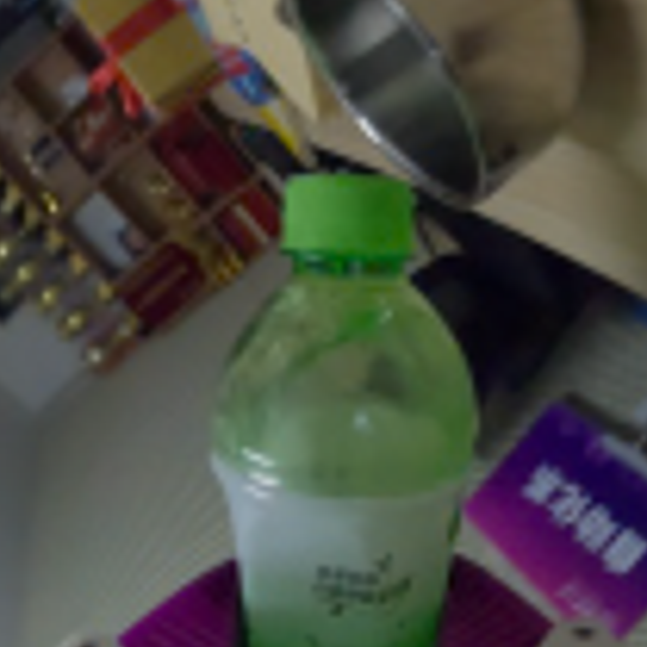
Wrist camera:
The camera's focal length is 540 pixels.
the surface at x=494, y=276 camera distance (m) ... 1.34
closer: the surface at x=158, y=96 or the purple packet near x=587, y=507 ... surface at x=158, y=96
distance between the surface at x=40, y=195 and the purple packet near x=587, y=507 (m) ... 2.95
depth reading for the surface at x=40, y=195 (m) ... 2.70
